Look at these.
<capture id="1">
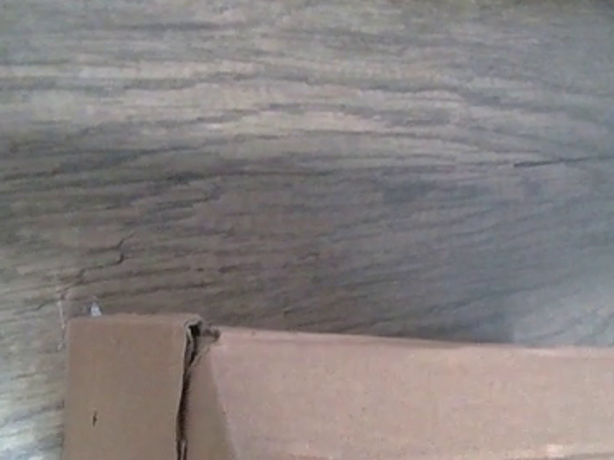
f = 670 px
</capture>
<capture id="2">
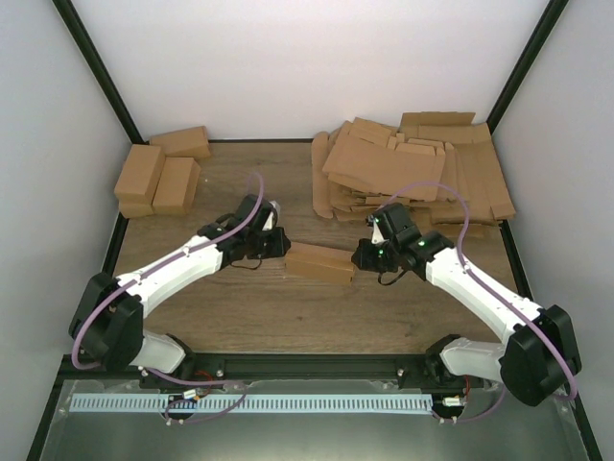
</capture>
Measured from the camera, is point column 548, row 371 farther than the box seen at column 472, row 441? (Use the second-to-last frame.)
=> Yes
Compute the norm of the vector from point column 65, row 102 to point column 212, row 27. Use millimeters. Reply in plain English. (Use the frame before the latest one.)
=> Point column 65, row 102 and point column 212, row 27 are 57 mm apart.
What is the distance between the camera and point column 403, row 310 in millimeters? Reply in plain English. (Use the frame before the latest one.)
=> Relative to the camera, point column 403, row 310 sits at a depth of 256 mm.
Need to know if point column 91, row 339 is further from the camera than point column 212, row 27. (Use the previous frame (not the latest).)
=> No
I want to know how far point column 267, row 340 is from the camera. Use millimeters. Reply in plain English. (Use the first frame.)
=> The picture puts point column 267, row 340 at a depth of 122 mm.
